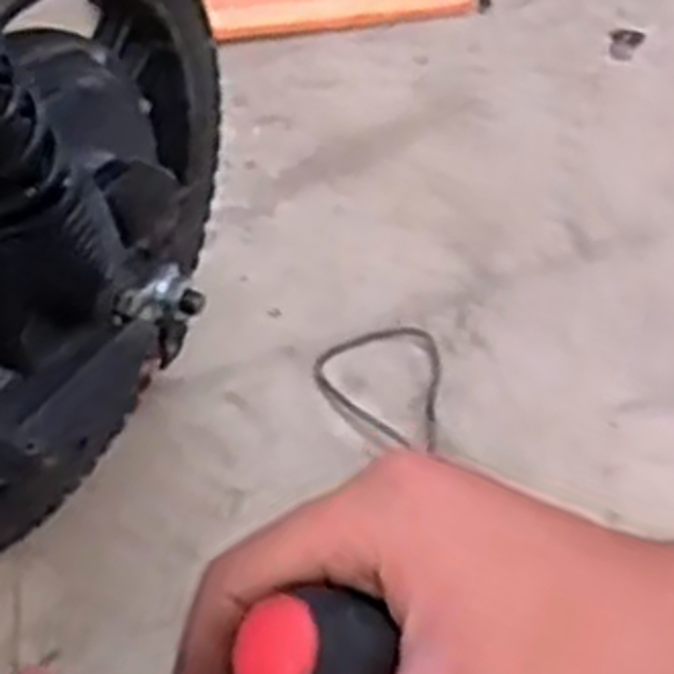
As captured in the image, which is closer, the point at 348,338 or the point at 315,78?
the point at 348,338

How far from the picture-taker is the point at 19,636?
30.99 inches

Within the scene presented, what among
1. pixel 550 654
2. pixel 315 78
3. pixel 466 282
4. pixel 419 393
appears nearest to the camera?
pixel 550 654

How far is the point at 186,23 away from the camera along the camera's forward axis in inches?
30.71

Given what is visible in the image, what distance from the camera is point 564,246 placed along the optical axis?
1016 mm

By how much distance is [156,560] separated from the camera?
819 mm

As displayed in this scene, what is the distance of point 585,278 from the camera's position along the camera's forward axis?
0.992 m

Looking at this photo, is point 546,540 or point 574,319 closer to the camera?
point 546,540

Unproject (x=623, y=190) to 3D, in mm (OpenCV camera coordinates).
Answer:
(225, -114, 1056)

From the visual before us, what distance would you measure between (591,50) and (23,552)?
26.11 inches

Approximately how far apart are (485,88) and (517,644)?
0.930m

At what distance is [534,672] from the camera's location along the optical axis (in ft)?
0.849

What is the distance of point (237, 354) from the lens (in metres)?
0.950

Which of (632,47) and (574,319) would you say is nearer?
(574,319)

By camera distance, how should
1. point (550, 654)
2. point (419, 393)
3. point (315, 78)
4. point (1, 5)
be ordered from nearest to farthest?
point (550, 654) < point (1, 5) < point (419, 393) < point (315, 78)

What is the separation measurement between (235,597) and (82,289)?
34.8 cm

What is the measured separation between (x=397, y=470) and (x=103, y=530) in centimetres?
58.5

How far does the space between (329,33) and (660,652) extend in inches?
38.39

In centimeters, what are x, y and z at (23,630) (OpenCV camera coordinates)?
(-18.0, 16.7, 78.9)

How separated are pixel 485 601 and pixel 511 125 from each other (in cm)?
88.6

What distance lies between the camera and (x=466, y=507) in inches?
11.03

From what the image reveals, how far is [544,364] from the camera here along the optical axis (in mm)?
943

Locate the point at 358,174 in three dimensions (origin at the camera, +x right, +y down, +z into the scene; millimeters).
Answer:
(17, -130, 1080)
